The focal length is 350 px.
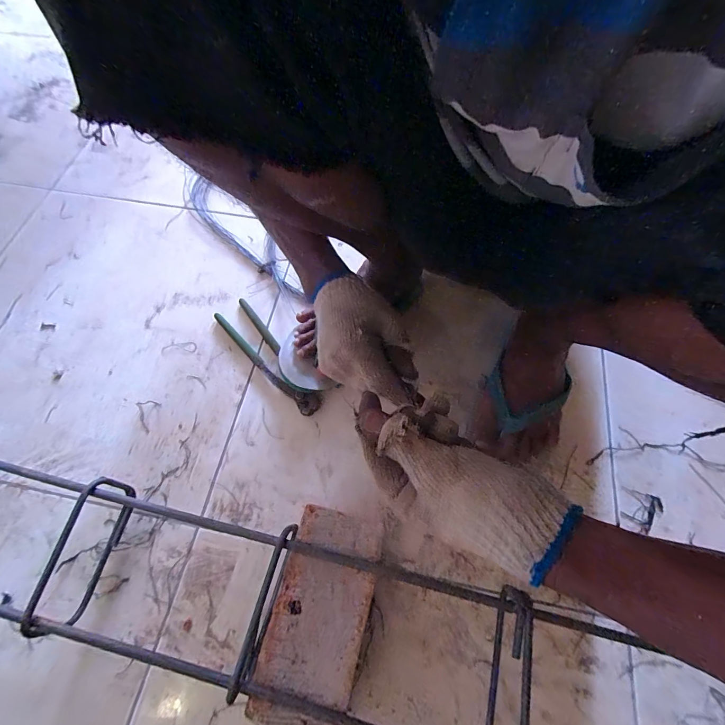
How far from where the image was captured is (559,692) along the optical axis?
0.364 m

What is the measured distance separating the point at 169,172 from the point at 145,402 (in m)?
0.496

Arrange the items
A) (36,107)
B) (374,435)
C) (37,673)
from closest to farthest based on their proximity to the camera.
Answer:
1. (374,435)
2. (37,673)
3. (36,107)

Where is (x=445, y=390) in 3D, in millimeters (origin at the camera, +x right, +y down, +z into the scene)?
(121, 41, 518)

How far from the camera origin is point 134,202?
65.0 cm

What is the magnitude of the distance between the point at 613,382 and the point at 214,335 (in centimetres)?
58.7

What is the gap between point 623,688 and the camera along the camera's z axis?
366 millimetres

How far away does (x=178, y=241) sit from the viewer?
619 mm

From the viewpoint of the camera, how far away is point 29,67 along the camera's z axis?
2.740 ft

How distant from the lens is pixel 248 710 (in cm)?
29.8

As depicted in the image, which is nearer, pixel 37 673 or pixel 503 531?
pixel 503 531

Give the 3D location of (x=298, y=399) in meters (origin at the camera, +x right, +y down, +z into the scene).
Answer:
(-0.088, 0.051, 0.486)

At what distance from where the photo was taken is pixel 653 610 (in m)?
0.193

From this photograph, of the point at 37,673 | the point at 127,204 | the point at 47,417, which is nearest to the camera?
the point at 37,673

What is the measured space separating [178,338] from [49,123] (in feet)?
2.130

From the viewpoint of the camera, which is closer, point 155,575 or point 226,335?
point 155,575

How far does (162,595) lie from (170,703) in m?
0.097

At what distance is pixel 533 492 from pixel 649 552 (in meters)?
0.070

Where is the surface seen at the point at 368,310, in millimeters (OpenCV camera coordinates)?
(6, -50, 341)

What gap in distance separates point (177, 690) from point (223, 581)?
0.099 m

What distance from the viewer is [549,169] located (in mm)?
194

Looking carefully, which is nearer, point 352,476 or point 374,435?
point 374,435

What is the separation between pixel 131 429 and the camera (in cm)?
47.8
